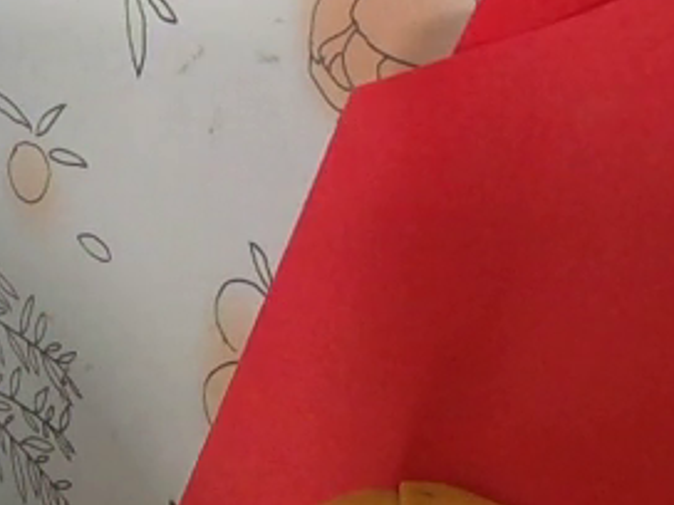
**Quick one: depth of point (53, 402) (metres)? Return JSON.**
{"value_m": 0.131}

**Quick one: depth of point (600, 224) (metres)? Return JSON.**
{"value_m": 0.072}

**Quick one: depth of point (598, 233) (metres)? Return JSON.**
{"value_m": 0.072}

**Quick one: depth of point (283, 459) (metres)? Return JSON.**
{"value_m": 0.101}

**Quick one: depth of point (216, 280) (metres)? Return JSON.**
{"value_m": 0.108}

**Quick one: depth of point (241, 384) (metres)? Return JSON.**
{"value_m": 0.101}

